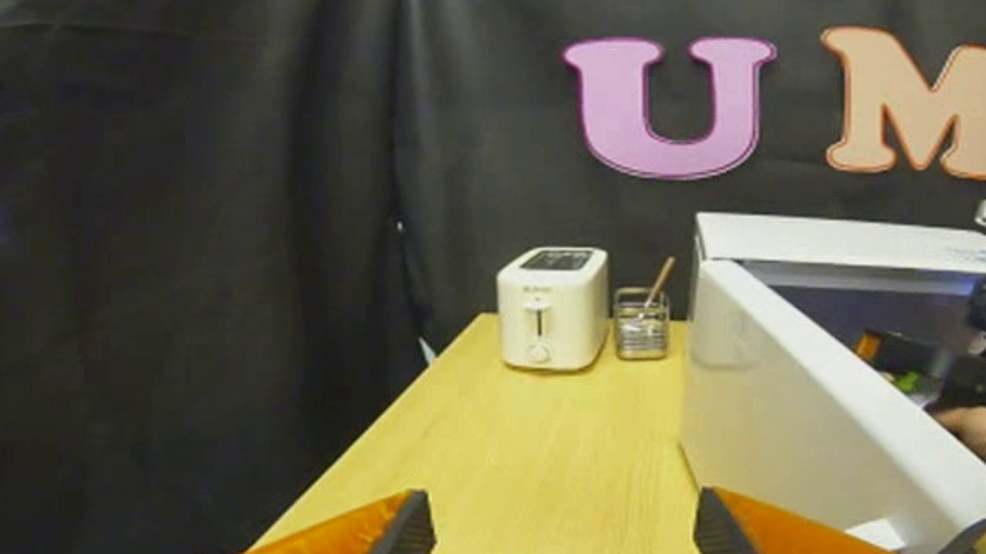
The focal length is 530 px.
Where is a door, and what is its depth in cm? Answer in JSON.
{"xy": [817, 425], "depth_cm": 25.2}
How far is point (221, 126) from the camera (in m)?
0.542
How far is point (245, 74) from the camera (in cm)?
55.2
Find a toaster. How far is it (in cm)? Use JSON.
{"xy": [551, 305], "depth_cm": 67.5}
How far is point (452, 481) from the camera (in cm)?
48.4
